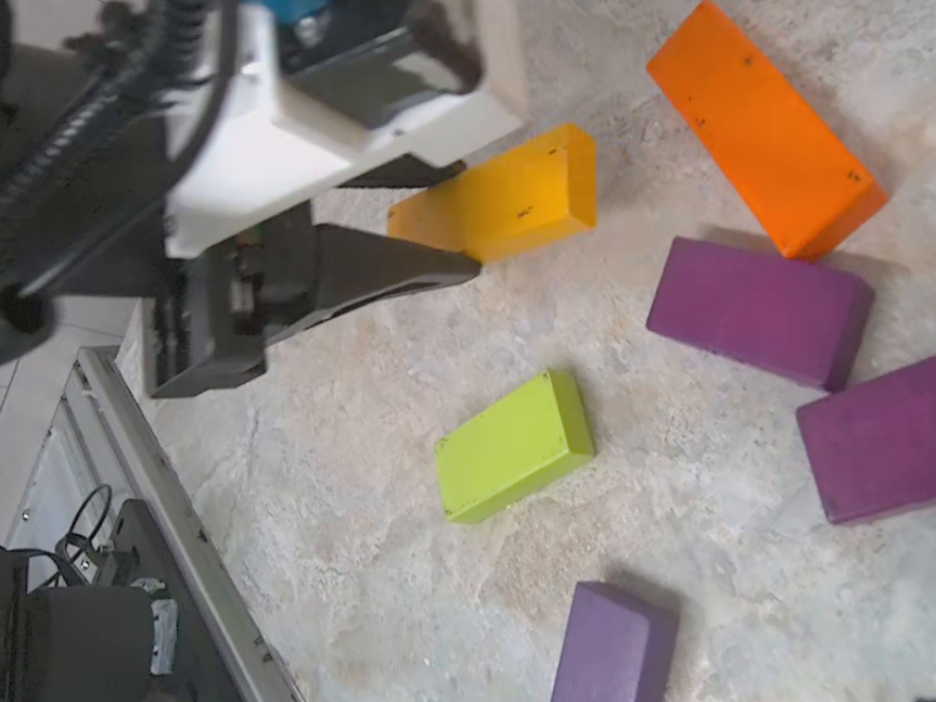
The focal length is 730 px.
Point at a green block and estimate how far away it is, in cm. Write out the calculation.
Location: (521, 444)
Opposite edges: (488, 409), (533, 491)
Apparent size = sqrt((533 - 488)^2 + (491 - 409)^2) = 94 px
Real size ≈ 3.3 cm
Distance from the camera = focal length * real size / apparent size = 730 * 3.3 / 94 = 25.6 cm
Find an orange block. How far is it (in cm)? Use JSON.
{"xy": [809, 190], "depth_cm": 20.4}
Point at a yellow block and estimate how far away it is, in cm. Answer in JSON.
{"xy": [521, 200], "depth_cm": 24.4}
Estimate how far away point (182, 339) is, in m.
0.20
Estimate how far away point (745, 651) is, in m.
0.20
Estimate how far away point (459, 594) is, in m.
0.28
